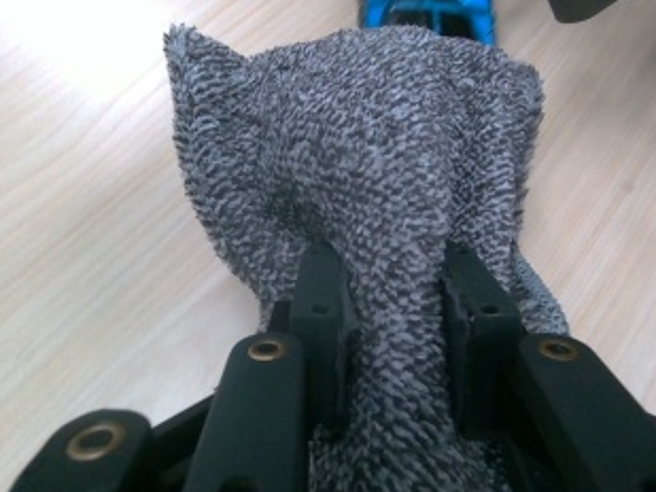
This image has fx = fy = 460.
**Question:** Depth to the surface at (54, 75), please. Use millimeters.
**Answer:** Roughly 231 mm from the viewpoint.

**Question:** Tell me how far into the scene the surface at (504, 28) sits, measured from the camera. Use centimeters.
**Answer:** I'd estimate 25 cm.

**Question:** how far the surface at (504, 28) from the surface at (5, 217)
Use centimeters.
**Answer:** Straight line: 26 cm.

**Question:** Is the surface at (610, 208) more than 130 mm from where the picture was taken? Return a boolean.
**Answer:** True

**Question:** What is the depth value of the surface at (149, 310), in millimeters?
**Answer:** Around 183 mm.

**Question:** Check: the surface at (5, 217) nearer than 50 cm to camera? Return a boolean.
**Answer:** True

